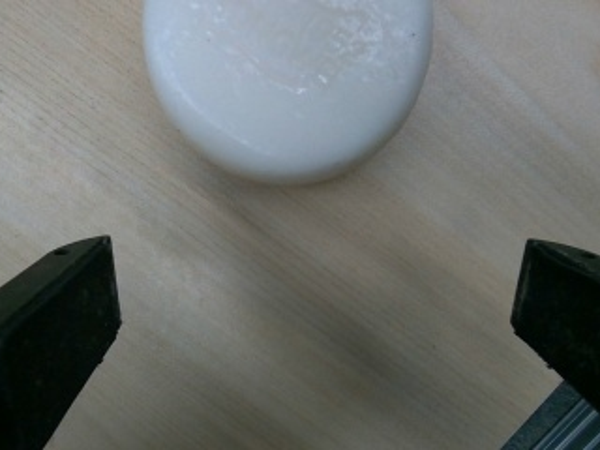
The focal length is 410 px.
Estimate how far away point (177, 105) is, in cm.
8.5
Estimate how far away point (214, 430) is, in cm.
13.1
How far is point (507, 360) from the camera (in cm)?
12.3
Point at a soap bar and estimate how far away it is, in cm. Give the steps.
Location: (287, 79)
Opposite edges: (156, 91), (419, 91)
Size in the image = 419 - 156 = 263 px
Real size ≈ 5.4 cm
Depth = focal length × real size / size in the image = 410 × 5.4 / 263 = 8.4 cm
